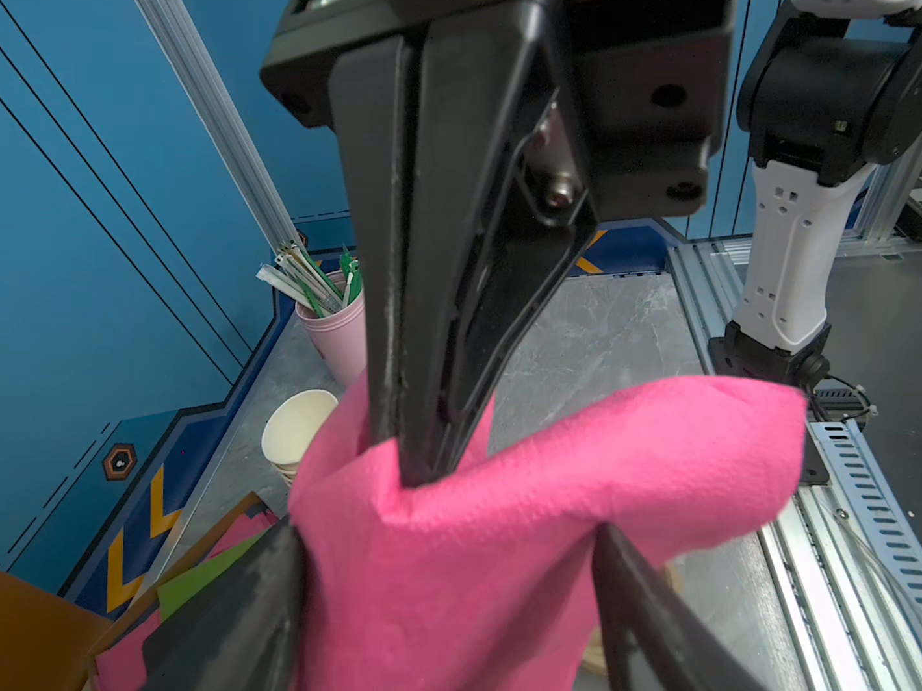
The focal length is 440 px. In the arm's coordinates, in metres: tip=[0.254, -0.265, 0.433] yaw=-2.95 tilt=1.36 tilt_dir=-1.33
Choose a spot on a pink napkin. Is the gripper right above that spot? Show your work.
Pink napkin: pixel (451, 603)
Where the gripper would land: (447, 551)
Offset right in the image ≈ 0.003 m
Offset up in the image ≈ -0.011 m
Image right, in the arm's axes = (cos(yaw), sin(yaw)) = (cos(-2.95), sin(-2.95)) = (-0.982, -0.190)
Image up, in the arm's axes = (-sin(yaw), cos(yaw)) = (0.190, -0.982)
Move = offset right × image right + offset up × image up = 0.003 × (-0.982, -0.190) + (-0.011) × (0.190, -0.982) = (-0.005, 0.010) m
Goal = tip + move = (0.254, -0.265) + (-0.005, 0.010) = (0.249, -0.255) m
Distance to move = √((-0.005)² + 0.010²) = 0.011 m
Lined up (within 0.02 m)? 0.011 < 0.02, so yes
